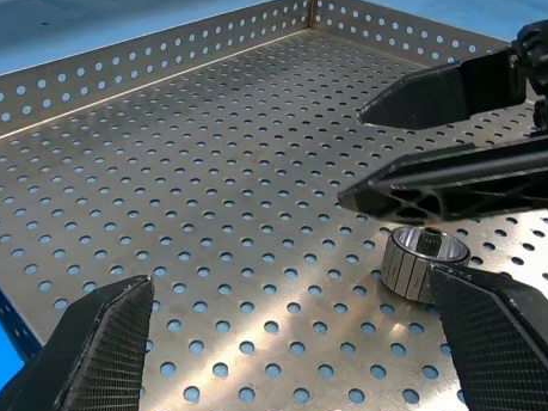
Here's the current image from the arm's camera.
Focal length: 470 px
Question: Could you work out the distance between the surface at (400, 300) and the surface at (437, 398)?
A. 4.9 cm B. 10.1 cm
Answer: A.

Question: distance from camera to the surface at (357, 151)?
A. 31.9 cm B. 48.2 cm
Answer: A.

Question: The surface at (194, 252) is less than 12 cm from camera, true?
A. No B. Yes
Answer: A.

